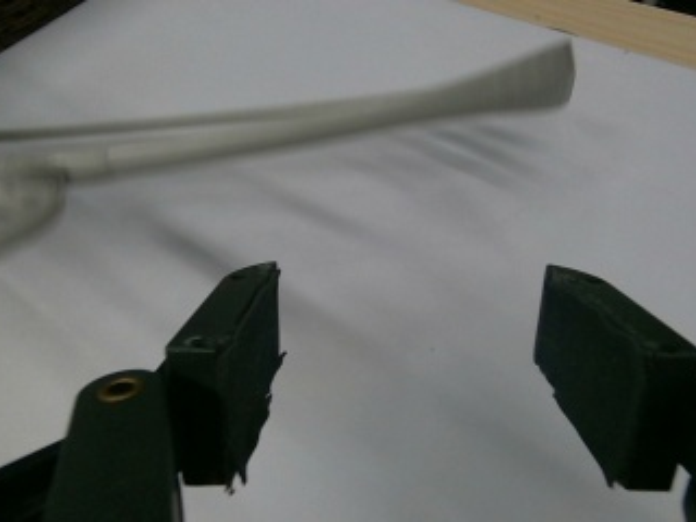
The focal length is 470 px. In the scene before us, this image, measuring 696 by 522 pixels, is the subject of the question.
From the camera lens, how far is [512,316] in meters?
0.212

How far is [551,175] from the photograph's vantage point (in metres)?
0.252

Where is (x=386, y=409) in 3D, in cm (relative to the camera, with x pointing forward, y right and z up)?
(19.5, 1.6, -6.2)

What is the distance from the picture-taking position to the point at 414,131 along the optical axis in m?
0.278

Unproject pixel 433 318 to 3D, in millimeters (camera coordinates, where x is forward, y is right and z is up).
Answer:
(215, 39, -26)

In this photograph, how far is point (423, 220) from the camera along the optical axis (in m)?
0.244

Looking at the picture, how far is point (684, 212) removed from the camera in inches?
9.11

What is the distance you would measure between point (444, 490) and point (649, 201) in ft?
0.583

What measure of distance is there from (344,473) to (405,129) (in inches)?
7.49

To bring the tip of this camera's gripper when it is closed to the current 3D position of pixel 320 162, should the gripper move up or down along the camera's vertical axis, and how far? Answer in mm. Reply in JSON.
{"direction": "up", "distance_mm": 63}

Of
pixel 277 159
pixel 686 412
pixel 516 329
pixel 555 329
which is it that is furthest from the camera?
pixel 277 159

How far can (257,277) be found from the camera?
9.2cm

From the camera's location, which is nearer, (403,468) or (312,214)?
(403,468)

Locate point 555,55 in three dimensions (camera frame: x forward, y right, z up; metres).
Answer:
(0.293, 0.131, 0.130)

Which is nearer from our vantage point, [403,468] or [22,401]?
[403,468]

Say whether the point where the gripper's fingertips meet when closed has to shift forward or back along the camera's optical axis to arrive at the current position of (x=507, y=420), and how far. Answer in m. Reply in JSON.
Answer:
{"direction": "forward", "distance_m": 0.075}

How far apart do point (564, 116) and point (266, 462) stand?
246 mm

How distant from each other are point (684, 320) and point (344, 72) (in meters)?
0.240

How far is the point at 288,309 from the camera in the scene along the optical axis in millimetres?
224

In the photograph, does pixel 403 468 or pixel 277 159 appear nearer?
pixel 403 468

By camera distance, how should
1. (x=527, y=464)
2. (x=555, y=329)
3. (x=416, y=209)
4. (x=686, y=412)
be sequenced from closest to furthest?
1. (x=686, y=412)
2. (x=555, y=329)
3. (x=527, y=464)
4. (x=416, y=209)

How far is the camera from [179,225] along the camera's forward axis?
0.257 metres

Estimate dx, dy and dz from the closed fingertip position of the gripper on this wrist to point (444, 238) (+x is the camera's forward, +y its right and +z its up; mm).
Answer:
(125, 37, 18)

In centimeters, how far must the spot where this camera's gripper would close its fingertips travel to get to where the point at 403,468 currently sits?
10.2

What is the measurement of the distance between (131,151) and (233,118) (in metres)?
0.063

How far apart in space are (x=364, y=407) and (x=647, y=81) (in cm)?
26.2

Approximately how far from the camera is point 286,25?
35.0cm
